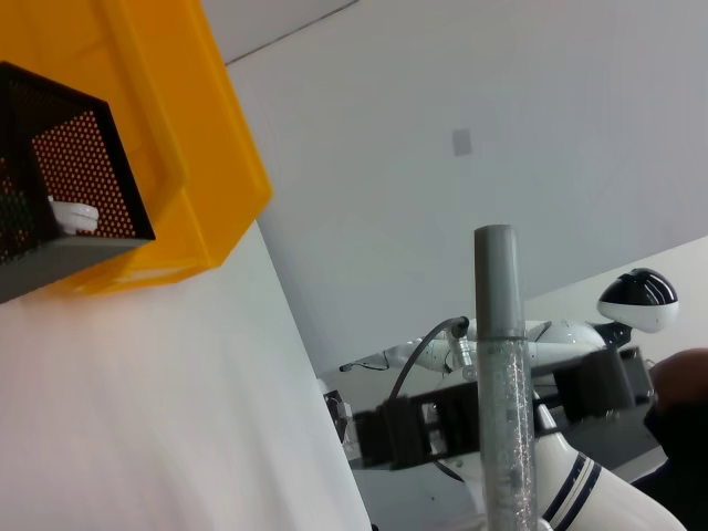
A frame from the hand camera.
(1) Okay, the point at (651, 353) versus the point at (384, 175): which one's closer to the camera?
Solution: point at (384, 175)
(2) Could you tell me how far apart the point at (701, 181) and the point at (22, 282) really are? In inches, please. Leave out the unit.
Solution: 27.9
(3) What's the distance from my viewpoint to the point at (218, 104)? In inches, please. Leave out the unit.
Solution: 19.1
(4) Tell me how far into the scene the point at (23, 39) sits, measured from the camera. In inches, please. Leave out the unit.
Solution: 15.0
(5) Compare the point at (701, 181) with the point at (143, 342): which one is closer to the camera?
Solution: point at (143, 342)
